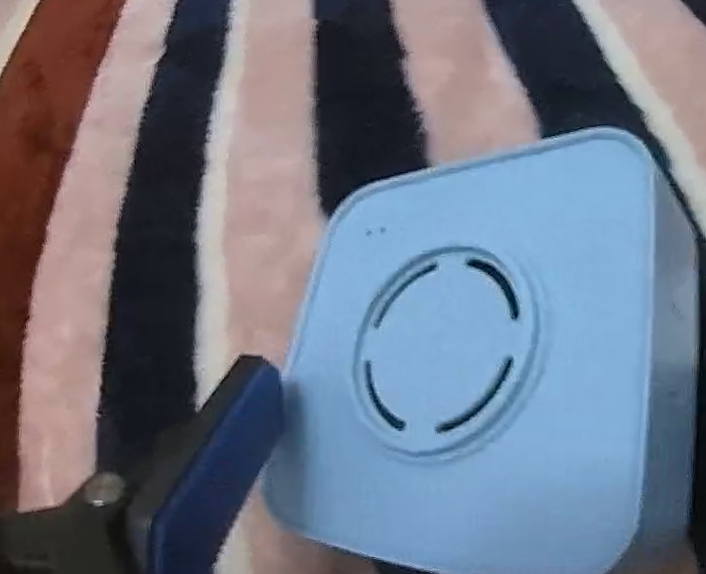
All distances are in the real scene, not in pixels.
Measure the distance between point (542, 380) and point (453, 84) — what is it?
0.397 feet

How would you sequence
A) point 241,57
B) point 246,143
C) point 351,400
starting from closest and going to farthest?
point 351,400 < point 246,143 < point 241,57

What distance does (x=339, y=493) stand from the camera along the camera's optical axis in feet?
0.374

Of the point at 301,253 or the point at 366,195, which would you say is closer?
the point at 366,195

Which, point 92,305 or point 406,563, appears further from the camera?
point 92,305

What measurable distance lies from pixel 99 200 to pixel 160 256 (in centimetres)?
4.2

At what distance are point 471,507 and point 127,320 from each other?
4.58 inches

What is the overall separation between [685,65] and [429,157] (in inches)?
3.64

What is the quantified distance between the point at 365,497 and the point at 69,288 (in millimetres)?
125

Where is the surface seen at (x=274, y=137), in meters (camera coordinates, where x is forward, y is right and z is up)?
(0.194, -0.027, 0.047)

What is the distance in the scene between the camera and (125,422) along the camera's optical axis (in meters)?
0.155

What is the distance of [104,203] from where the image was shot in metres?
0.199

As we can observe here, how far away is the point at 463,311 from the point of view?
4.40 inches

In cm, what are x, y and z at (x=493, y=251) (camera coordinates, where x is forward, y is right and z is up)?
(11.2, 2.6, 0.7)

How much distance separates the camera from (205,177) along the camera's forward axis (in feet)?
0.632

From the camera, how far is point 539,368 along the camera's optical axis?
9.9 centimetres

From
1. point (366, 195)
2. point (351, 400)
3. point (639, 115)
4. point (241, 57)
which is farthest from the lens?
point (241, 57)

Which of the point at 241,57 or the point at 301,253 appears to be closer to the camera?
the point at 301,253

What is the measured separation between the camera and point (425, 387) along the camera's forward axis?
11.0 cm

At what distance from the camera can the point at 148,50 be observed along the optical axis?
0.801 feet

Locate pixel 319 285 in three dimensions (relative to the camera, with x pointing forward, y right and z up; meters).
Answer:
(0.138, -0.008, 0.000)

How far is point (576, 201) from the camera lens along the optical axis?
0.349 ft

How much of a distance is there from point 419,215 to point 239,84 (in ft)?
0.387
